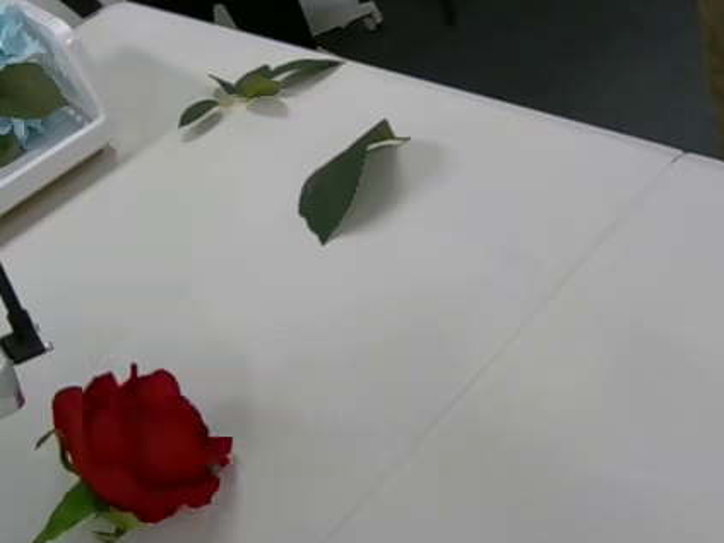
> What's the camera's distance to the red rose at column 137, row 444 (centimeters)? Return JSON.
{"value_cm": 32.1}
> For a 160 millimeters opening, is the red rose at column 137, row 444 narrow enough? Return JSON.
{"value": true}
